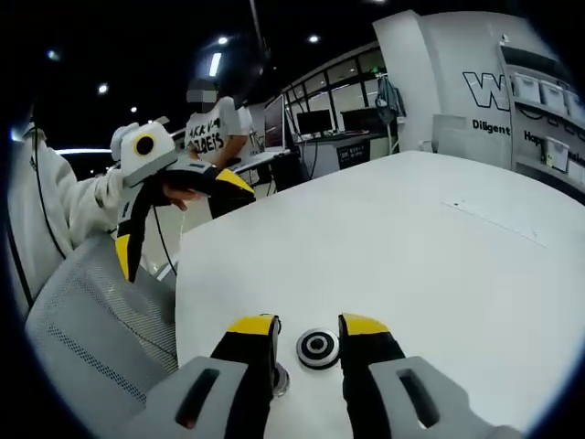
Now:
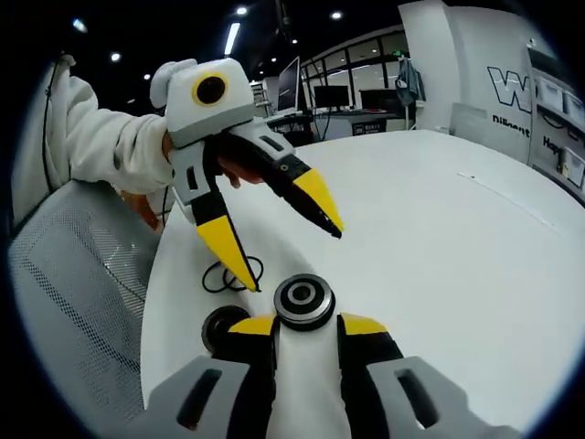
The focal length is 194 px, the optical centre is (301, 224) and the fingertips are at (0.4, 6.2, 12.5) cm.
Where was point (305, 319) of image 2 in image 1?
[320, 362]
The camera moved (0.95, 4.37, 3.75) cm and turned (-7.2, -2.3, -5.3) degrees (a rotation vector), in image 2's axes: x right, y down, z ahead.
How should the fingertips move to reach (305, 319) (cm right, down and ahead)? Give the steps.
Match in image 1: (320, 362)
Lens distortion: too large to triangulate
Depth ≈ 11.5 cm
Right of the camera ≈ 0.3 cm
Down from the camera ≈ 6.1 cm
Offset = (right, down, depth) − fingertips = (0.3, 6.1, 11.5) − (0.4, 6.2, 12.5) = (-0.1, -0.1, -1.0) cm
Between the fingers? yes
